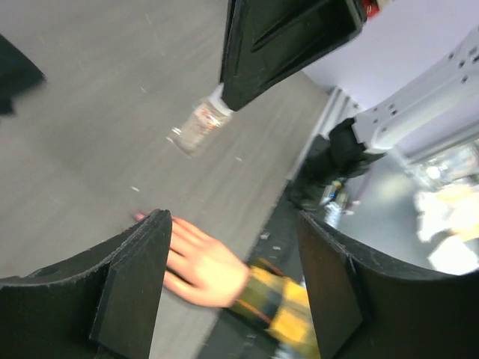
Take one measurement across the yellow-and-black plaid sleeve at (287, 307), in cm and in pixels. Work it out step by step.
Real size: about 8.2 cm
Edge pixels: (270, 334), (302, 286)
Size in the image = sqrt((302 - 270)^2 + (334 - 286)^2) = 58 px
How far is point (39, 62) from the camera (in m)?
0.399
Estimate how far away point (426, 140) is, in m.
0.760
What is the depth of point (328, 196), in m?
0.580
